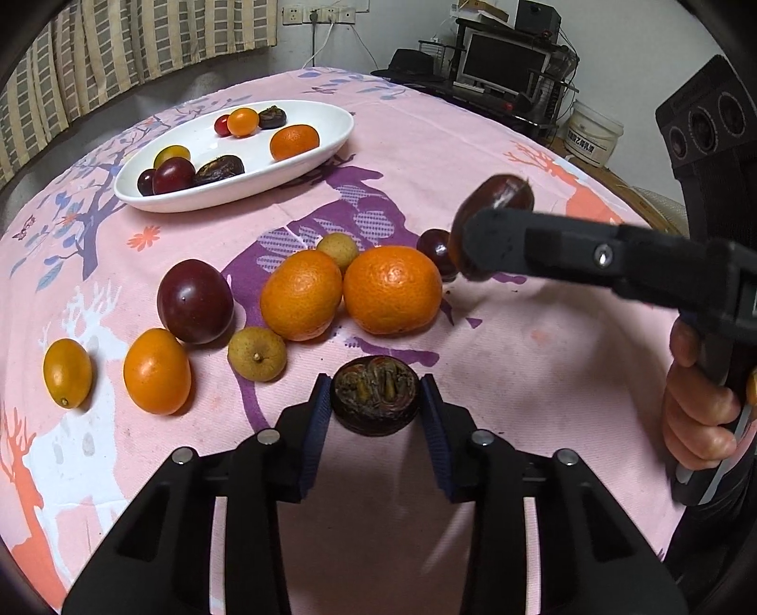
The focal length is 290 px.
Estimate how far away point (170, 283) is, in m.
0.109
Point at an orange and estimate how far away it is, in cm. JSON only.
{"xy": [392, 285], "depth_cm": 11.7}
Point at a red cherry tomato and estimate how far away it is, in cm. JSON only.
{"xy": [219, 127], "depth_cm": 26.8}
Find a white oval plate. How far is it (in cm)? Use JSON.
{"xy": [264, 173], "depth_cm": 17.0}
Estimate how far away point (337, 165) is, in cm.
23.7
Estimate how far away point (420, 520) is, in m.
0.093
